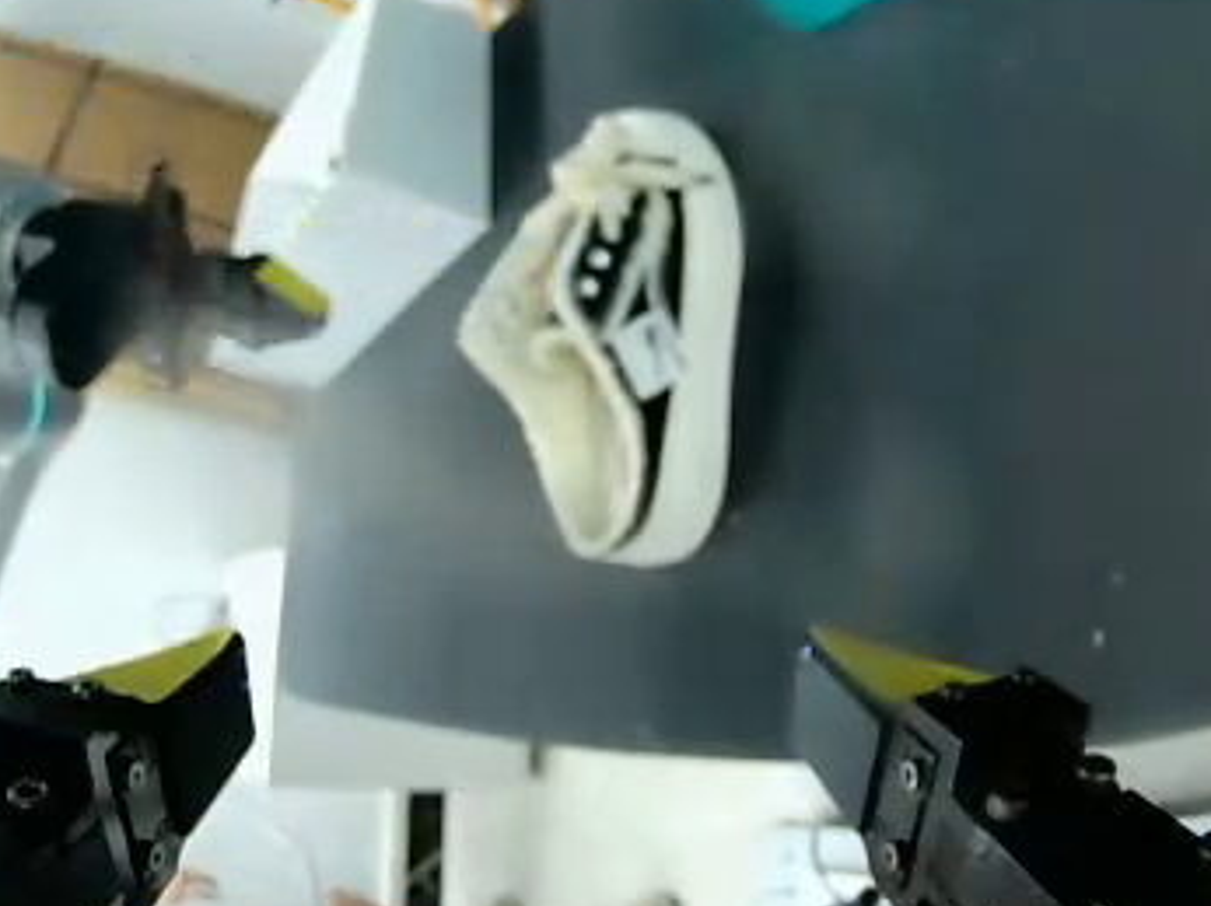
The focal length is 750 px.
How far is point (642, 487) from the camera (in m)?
0.33
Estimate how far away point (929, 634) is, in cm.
24.2
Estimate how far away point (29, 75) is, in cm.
143.0
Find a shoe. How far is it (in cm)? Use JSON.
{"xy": [600, 327], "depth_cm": 33.2}
